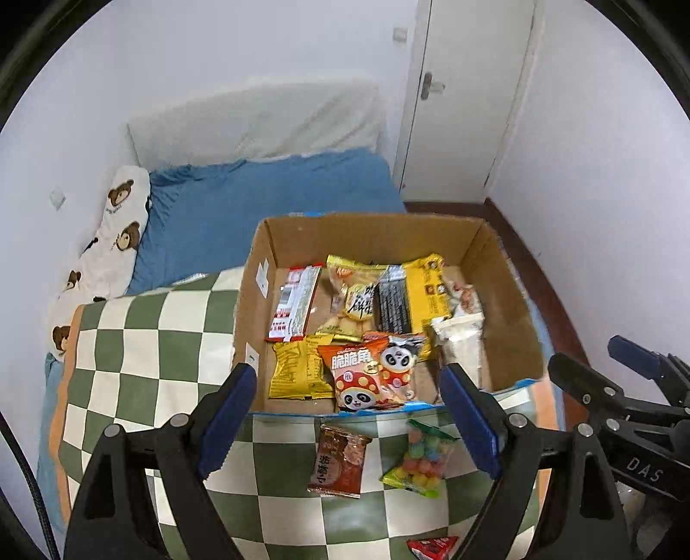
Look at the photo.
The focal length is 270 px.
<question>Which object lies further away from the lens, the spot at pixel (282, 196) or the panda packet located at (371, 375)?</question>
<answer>the spot at pixel (282, 196)</answer>
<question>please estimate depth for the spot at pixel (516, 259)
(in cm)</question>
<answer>156.8 centimetres</answer>
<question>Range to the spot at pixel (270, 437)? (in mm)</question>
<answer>271 millimetres</answer>
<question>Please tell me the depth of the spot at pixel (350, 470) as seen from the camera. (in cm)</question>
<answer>25.7 centimetres</answer>
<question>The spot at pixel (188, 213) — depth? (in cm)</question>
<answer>102.5 centimetres</answer>
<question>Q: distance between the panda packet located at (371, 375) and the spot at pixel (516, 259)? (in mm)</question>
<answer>1793 millimetres</answer>
